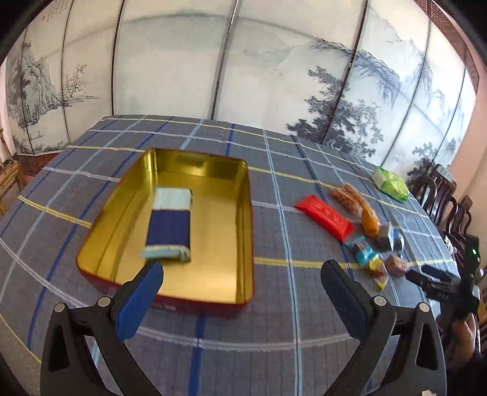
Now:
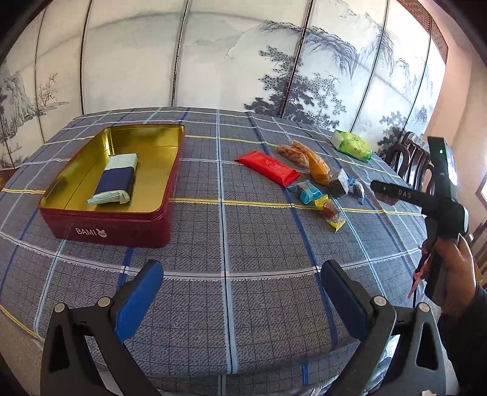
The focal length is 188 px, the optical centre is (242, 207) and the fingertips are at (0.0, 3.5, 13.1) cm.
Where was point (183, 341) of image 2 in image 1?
out of view
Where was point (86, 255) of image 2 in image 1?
[147, 323]
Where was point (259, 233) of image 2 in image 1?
[324, 299]
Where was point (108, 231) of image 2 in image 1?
[177, 306]
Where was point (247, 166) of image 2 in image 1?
[307, 216]
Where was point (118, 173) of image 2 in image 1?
[173, 218]
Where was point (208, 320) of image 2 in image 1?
[282, 385]
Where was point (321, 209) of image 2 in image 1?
[373, 270]
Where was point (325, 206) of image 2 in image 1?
[377, 268]
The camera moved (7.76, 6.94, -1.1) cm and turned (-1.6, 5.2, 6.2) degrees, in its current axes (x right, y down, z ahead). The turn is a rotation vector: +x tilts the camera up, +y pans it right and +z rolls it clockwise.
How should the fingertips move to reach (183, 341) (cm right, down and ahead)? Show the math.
In image 1: out of view, so can't triangulate
Depth by eye: about 12.2 cm
Right of the camera: about -4.9 cm
Down from the camera: about 11.3 cm
Offset = (right, down, depth) - fingertips = (-4.9, 11.3, 12.2) - (0.0, 3.5, 13.1) = (-4.9, 7.8, -0.9) cm
If I closed now, would that point be between the fingertips? no
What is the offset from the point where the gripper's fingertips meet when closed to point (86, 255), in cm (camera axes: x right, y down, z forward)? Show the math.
In image 1: (147, 323)
Lens distortion: too large to triangulate
Depth by eye: about 15.1 cm
Right of the camera: about -17.4 cm
Down from the camera: about 5.4 cm
Offset = (right, down, depth) - fingertips = (-17.4, 5.4, 15.1) - (0.0, 3.5, 13.1) = (-17.4, 1.9, 2.0) cm
If I closed now, would that point be between the fingertips? no
